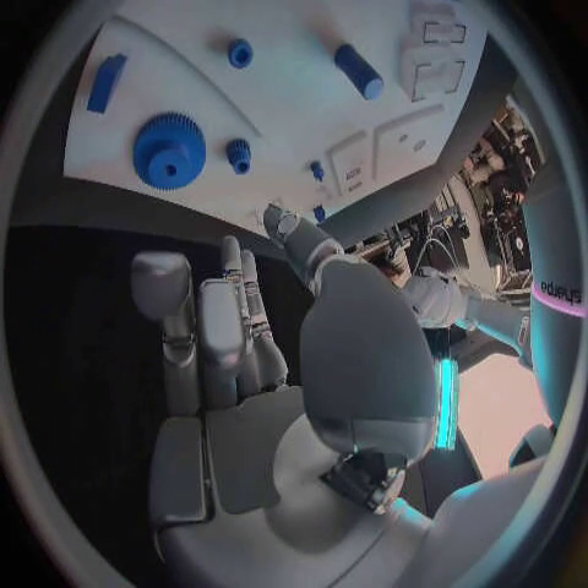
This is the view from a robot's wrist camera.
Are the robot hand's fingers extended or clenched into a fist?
The robot hand's fingers are extended rather than clenched into a fist.
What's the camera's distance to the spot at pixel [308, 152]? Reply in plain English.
I'd say 16.4 cm.
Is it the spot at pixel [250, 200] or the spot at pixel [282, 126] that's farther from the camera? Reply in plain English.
The spot at pixel [250, 200] is further.
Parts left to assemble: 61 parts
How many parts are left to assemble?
61 parts
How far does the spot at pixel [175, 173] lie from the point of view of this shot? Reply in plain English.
Roughly 10.2 cm from the viewpoint.
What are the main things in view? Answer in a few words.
Robot hand, toothed gears, cylinder, rectangular block, pale board, robot arm
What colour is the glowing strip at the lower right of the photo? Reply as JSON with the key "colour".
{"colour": "cyan"}
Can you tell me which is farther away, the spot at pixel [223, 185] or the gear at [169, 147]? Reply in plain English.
The spot at pixel [223, 185], it's more distant.
